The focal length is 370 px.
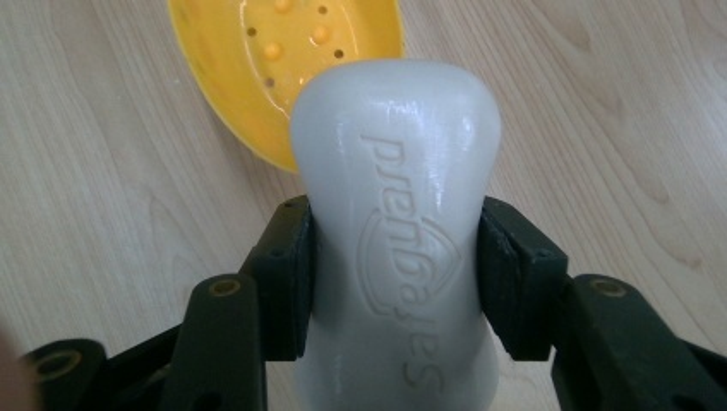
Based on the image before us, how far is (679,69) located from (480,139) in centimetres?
18.1

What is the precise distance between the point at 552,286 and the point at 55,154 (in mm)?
220

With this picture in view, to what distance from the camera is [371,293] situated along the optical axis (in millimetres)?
68

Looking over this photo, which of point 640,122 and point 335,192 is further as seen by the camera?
point 640,122

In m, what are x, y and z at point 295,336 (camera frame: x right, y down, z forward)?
(-0.012, 0.024, 0.069)

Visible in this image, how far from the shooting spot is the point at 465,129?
0.069 m

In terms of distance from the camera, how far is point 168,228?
0.178 meters

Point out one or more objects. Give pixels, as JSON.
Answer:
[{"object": "soap dish", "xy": [258, 59]}]

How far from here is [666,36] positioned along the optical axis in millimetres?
182

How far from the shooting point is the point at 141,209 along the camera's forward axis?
0.585 ft

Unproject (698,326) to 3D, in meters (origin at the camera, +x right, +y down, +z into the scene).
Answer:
(0.157, 0.057, 0.173)

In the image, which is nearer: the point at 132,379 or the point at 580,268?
the point at 132,379

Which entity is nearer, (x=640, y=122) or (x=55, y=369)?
(x=55, y=369)

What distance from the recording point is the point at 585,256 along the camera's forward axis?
175 millimetres

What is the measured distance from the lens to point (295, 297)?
0.068 meters

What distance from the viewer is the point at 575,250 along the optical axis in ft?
0.576

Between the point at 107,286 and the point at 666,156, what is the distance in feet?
0.903

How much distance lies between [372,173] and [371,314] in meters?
0.025
